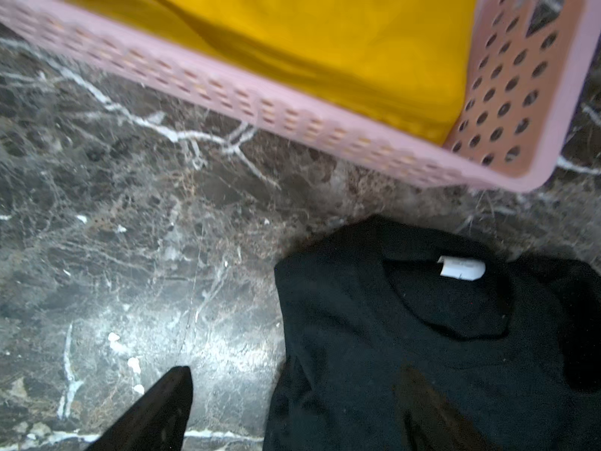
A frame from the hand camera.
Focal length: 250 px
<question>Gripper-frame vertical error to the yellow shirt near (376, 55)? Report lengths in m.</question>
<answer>up by 0.112 m</answer>
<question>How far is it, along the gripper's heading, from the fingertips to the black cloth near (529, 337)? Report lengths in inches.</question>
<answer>2.2 in</answer>
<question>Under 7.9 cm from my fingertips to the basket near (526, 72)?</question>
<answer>no</answer>
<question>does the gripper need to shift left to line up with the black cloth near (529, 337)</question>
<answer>no</answer>
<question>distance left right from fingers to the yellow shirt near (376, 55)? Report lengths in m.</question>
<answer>right by 0.059 m</answer>
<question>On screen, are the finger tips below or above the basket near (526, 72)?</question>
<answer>below</answer>
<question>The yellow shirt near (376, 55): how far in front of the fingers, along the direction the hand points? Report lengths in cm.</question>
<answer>14.6 cm</answer>
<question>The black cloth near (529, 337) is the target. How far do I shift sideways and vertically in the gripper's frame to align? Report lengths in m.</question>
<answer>right by 0.154 m, down by 0.042 m</answer>
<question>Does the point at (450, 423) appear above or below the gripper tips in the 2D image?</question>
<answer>below</answer>
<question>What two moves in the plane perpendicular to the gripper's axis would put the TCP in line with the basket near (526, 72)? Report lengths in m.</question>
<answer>right by 0.131 m, up by 0.099 m</answer>
